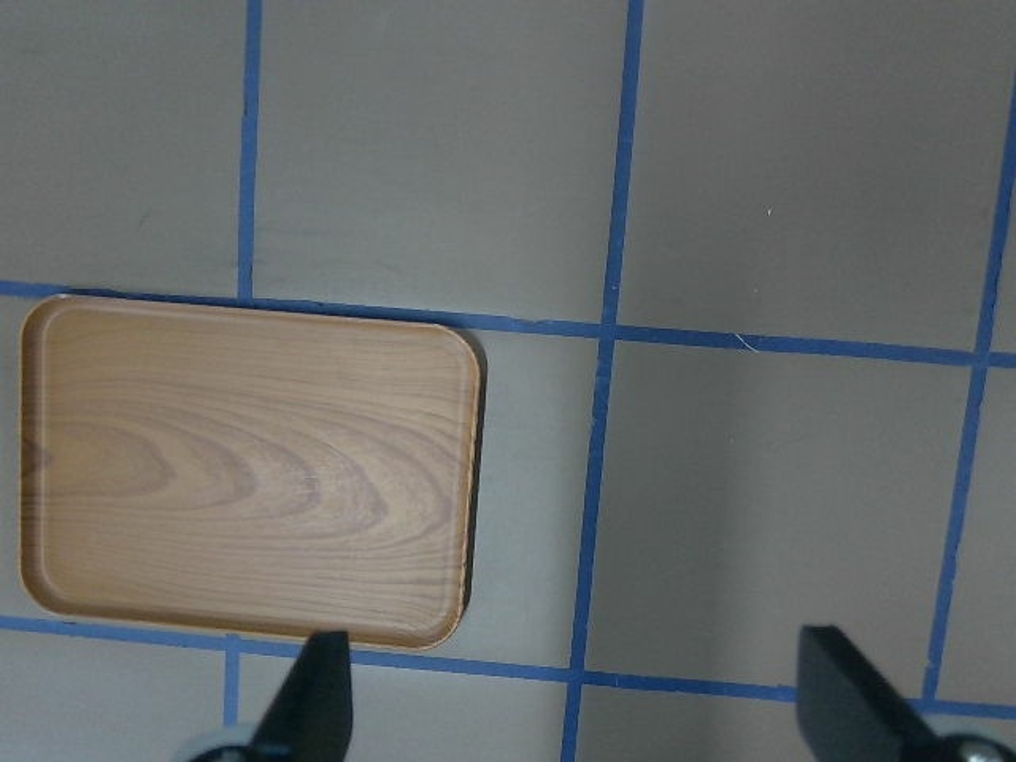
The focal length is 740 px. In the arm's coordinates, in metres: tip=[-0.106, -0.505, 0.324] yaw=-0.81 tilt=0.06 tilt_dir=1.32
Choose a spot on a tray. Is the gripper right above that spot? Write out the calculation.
Tray: pixel (238, 469)
Where the gripper would land: (550, 438)
Offset right in the picture ≈ -0.213 m
Offset up in the picture ≈ -0.018 m
Picture right, in the arm's axes = (cos(yaw), sin(yaw)) = (cos(-0.81), sin(-0.81)) = (0.689, -0.724)
Picture up, in the arm's axes = (-sin(yaw), cos(yaw)) = (0.724, 0.689)
Move = offset right * picture right + offset up * picture up = -0.213 * (0.689, -0.724) + (-0.018) * (0.724, 0.689) = (-0.160, 0.142) m
Goal = tip + move = (-0.106, -0.505) + (-0.160, 0.142) = (-0.266, -0.363) m
Length of the move = sqrt((-0.160)^2 + 0.142^2) = 0.214 m
Lined up (within 0.02 m)? 0.214 >= 0.02, so no
